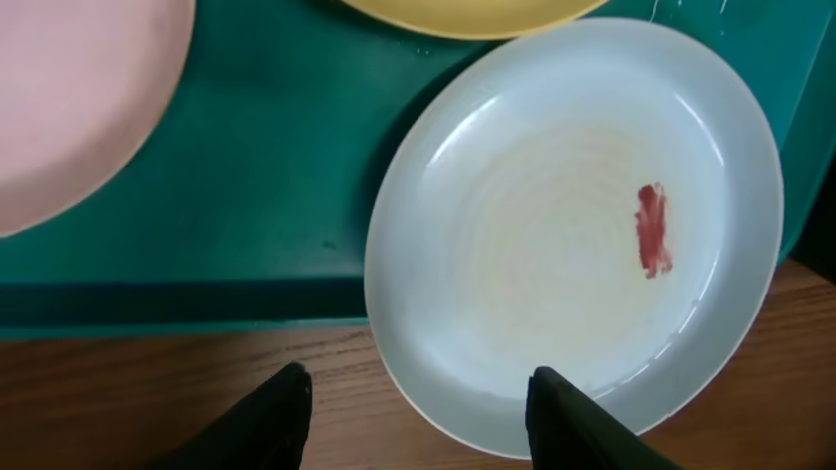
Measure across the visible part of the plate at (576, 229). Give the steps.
Physical size: about 18.2 cm
Edges: (365, 281), (782, 188)
Size in the image = sqrt((782 - 365)^2 + (281 - 188)^2) = 427 px
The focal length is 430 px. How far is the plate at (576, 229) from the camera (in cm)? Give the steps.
Depth = focal length * physical size / size in the image = 430 * 18.2 / 427 = 18.3 cm
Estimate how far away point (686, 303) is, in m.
0.210
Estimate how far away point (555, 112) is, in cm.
17.0
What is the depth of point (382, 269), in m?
0.166
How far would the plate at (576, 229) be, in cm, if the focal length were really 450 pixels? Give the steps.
Depth = focal length * physical size / size in the image = 450 * 18.2 / 427 = 19.2 cm
